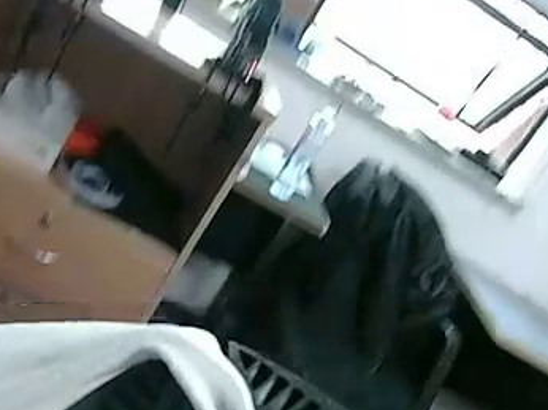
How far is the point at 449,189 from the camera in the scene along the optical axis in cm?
260.3

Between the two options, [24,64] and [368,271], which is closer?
[24,64]

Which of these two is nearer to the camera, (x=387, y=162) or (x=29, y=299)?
(x=29, y=299)

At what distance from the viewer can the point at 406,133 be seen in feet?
8.328

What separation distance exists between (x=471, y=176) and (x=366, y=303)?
0.755 meters

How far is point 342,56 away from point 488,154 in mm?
629

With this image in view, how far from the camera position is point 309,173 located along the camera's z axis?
2.084 metres

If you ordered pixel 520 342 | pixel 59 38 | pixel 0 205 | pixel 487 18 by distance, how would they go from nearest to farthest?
pixel 0 205 < pixel 59 38 < pixel 520 342 < pixel 487 18

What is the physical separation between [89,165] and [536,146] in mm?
1665

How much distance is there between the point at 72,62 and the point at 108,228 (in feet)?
1.527

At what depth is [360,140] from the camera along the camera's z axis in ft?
8.325

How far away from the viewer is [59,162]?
4.907 feet

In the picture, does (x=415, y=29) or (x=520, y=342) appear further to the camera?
(x=415, y=29)

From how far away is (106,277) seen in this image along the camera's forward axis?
143.7cm

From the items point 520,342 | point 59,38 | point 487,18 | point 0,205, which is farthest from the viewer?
point 487,18

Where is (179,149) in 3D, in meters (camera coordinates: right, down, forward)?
(-0.222, -0.130, 1.689)

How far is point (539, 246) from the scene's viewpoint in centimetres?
266.3

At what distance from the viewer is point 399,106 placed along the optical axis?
2525 millimetres

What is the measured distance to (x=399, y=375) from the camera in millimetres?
2081

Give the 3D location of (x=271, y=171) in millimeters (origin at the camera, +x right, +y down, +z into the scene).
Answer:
(-6, -86, 1873)

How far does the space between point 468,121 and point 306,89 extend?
1.915ft

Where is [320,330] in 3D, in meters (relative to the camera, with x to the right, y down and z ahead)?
(0.136, 0.365, 2.062)

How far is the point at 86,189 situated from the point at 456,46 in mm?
1514
